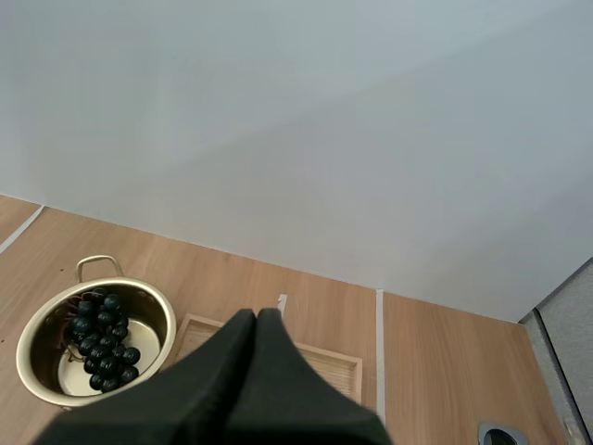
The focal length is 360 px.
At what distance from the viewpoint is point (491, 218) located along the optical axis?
1.633 ft

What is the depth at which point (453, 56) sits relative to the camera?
0.368 metres

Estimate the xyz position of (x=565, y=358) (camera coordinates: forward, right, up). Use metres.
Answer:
(0.546, 0.410, -0.203)

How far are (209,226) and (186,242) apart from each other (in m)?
0.066

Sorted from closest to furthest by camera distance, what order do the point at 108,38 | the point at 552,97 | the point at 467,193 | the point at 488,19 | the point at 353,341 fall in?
the point at 488,19
the point at 552,97
the point at 108,38
the point at 467,193
the point at 353,341

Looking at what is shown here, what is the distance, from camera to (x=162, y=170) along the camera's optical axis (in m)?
0.534

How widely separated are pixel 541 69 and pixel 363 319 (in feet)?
1.345

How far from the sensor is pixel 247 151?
19.19 inches

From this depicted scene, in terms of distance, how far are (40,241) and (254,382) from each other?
2.156 feet

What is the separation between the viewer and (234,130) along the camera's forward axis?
0.468 meters

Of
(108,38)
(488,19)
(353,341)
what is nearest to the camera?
(488,19)

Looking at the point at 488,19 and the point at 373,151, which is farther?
the point at 373,151

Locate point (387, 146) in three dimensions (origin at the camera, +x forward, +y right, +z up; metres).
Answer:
(0.449, 0.111, 0.100)

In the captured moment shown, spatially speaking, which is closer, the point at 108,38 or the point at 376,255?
the point at 108,38

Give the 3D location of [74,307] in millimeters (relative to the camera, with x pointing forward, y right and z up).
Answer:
(448, -282, -102)

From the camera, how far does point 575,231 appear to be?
19.40 inches

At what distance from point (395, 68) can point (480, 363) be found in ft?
1.528

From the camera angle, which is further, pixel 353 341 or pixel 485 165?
pixel 353 341

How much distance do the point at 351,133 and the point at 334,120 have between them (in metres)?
0.028

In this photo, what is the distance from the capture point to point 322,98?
0.421 meters

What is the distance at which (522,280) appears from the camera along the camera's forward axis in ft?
1.868

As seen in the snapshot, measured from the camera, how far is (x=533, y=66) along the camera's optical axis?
0.363 m

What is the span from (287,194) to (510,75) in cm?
30.5
